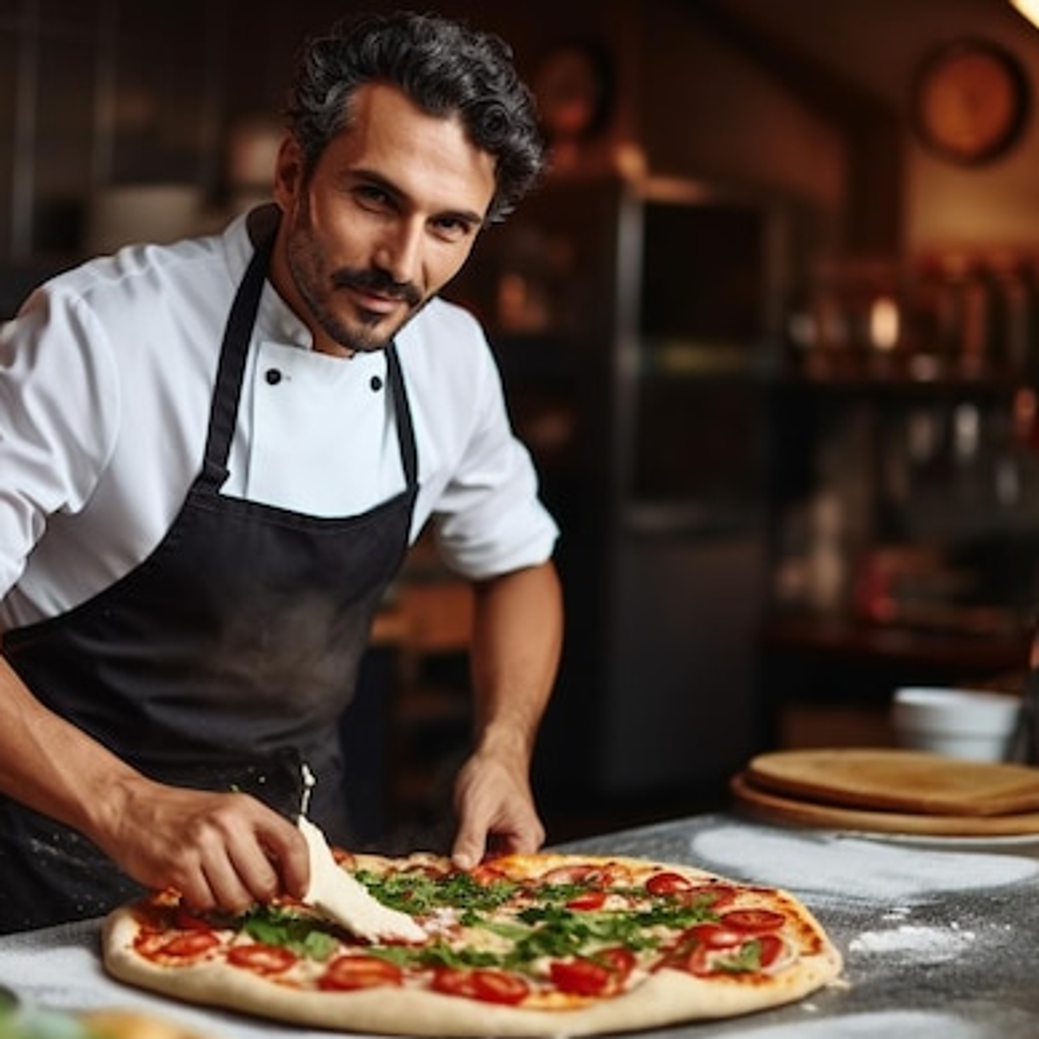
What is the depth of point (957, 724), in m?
3.29
